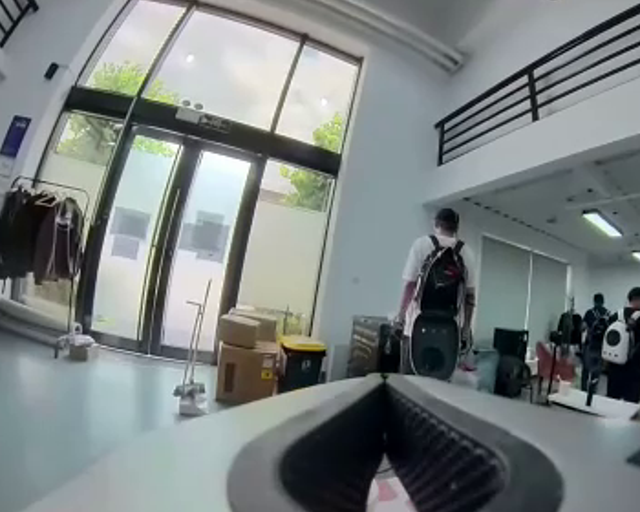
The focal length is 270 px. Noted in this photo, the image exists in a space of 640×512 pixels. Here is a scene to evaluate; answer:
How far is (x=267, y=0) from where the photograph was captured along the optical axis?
115.37 inches

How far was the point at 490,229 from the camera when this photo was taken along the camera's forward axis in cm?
380.1

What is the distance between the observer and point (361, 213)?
10.697 ft

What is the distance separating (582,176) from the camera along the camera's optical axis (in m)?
1.756

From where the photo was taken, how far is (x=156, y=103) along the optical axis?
2823 millimetres

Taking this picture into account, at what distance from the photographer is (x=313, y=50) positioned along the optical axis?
11.237ft

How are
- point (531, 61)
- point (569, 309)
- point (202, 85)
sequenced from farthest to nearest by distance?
point (569, 309) → point (202, 85) → point (531, 61)

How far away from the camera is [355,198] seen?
3249mm

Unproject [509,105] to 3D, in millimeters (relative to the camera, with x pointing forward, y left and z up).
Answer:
(2386, -2092, 1745)

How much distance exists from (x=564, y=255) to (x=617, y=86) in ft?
15.434

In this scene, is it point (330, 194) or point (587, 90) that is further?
point (330, 194)

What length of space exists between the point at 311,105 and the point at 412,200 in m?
1.853

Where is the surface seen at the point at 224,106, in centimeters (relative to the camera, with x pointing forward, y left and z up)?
(309.3, 122.0, 177.1)

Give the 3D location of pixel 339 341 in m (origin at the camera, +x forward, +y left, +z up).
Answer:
(3.130, -0.203, -0.986)

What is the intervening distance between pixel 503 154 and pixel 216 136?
123.41 inches

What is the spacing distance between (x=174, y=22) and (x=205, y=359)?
4.272 meters

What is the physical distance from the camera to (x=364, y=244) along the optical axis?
10.686 ft

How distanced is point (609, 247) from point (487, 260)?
3.311 meters

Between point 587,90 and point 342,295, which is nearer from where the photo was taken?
point 587,90

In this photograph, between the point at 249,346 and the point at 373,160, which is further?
the point at 373,160

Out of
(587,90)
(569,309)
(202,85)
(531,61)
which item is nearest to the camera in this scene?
(587,90)

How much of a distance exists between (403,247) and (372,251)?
0.440 metres

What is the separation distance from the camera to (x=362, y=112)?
130.28 inches
